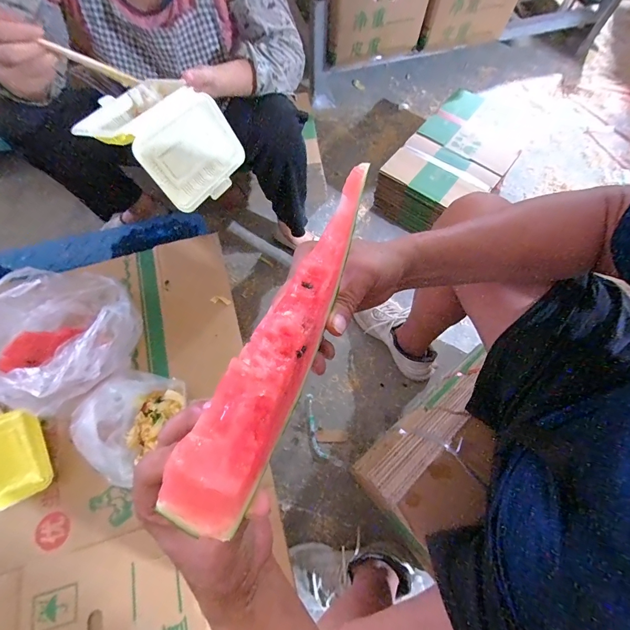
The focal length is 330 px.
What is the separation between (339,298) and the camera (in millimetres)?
252

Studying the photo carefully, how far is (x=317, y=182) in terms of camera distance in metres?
0.974

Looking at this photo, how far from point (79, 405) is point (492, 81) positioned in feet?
5.622

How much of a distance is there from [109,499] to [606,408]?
0.775 meters

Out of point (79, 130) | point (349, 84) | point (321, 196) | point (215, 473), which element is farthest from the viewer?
point (349, 84)

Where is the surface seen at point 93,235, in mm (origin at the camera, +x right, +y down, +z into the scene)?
(-572, -204, 850)

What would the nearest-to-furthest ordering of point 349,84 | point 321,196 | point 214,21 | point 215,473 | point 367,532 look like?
1. point 215,473
2. point 214,21
3. point 367,532
4. point 321,196
5. point 349,84

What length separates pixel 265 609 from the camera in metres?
0.229

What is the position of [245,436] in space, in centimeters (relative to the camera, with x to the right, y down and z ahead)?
(-3.3, 5.8, 15.7)

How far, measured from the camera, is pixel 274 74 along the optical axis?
0.569 meters

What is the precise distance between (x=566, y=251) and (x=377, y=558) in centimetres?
61.1

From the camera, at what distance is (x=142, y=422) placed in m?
0.618

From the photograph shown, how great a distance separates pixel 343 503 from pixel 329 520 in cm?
4.6

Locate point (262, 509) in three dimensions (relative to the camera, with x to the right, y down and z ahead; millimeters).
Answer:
(-28, 105, 178)

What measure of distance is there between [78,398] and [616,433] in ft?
2.668

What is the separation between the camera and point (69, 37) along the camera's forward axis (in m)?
0.565

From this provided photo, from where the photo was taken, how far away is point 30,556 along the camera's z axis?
0.572m

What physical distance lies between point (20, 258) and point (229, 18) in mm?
745

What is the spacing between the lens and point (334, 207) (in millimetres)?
1049

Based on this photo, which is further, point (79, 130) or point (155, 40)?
point (155, 40)

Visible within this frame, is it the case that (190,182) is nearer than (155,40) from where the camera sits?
Yes

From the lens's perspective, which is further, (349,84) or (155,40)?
(349,84)

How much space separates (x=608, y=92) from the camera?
1244mm
